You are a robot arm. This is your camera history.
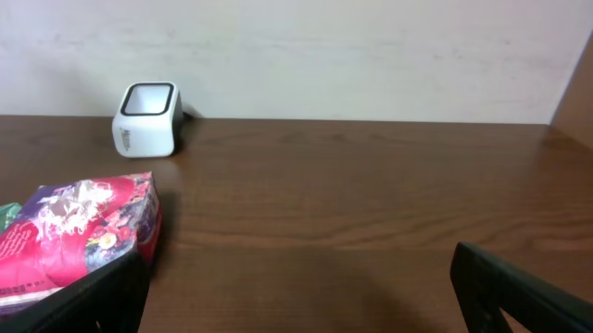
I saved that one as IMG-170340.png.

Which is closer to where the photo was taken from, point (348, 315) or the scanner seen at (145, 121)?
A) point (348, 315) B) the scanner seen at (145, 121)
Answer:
A) point (348, 315)
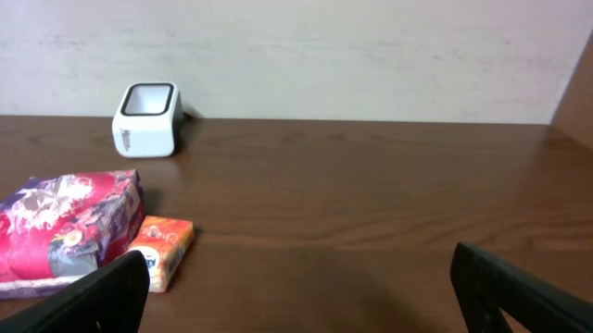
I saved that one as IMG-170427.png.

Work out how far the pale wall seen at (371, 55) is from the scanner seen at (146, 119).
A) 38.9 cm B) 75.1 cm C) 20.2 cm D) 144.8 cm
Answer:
A) 38.9 cm
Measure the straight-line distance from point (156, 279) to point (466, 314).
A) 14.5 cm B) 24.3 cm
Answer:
B) 24.3 cm
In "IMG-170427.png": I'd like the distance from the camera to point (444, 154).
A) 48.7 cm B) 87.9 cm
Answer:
A) 48.7 cm
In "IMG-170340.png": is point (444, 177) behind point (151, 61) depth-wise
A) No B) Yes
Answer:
A) No
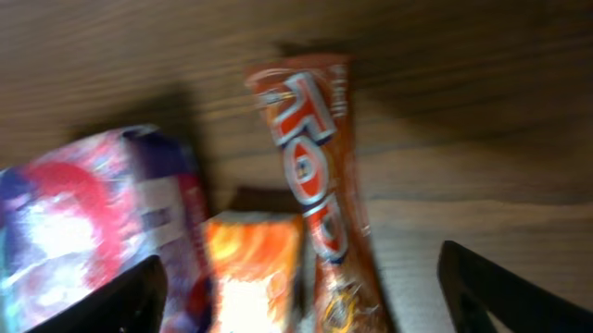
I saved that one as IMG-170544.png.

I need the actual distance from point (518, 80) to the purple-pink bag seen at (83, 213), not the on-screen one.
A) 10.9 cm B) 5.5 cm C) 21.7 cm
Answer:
C) 21.7 cm
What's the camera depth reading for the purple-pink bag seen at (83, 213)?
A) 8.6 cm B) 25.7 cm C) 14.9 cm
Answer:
C) 14.9 cm
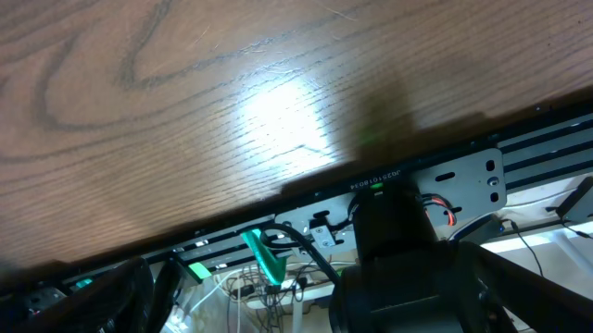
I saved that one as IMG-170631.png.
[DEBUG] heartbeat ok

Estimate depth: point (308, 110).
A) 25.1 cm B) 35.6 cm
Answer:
A) 25.1 cm
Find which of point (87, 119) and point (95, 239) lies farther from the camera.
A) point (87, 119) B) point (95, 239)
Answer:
B) point (95, 239)
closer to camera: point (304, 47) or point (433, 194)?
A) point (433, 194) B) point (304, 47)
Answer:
B) point (304, 47)
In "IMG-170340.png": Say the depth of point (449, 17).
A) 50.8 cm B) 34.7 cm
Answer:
A) 50.8 cm
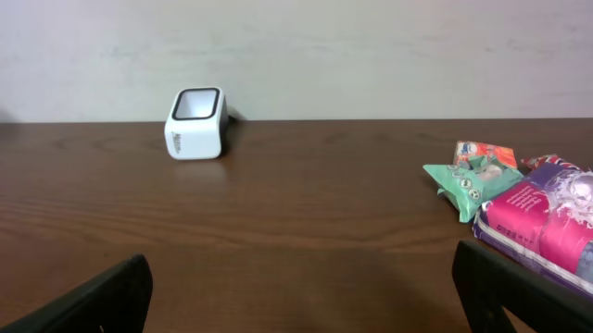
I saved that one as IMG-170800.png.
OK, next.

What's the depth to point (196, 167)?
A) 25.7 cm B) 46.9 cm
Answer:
B) 46.9 cm
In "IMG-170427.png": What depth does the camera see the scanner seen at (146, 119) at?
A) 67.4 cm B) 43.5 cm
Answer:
B) 43.5 cm
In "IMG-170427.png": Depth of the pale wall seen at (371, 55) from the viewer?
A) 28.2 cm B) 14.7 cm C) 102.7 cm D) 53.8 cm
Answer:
D) 53.8 cm
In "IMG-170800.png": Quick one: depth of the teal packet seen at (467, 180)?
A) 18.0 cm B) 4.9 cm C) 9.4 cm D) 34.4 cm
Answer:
D) 34.4 cm
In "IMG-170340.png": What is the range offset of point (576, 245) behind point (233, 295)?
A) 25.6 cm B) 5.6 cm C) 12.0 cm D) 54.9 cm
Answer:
B) 5.6 cm
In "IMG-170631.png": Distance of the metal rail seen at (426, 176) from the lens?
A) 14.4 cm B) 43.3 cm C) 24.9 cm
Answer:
C) 24.9 cm
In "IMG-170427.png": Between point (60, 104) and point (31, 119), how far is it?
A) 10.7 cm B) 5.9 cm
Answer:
B) 5.9 cm
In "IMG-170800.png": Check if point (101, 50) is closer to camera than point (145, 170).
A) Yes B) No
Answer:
B) No
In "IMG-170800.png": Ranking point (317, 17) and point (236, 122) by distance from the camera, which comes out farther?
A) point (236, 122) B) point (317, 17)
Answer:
A) point (236, 122)
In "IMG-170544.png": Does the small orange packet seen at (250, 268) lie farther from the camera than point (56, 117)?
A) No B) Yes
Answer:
A) No
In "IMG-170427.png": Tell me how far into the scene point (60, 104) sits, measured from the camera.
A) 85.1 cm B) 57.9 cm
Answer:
B) 57.9 cm
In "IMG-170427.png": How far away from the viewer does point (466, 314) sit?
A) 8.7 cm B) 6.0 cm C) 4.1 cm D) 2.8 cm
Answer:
A) 8.7 cm
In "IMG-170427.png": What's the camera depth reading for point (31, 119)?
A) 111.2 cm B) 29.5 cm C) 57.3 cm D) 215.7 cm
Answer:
C) 57.3 cm
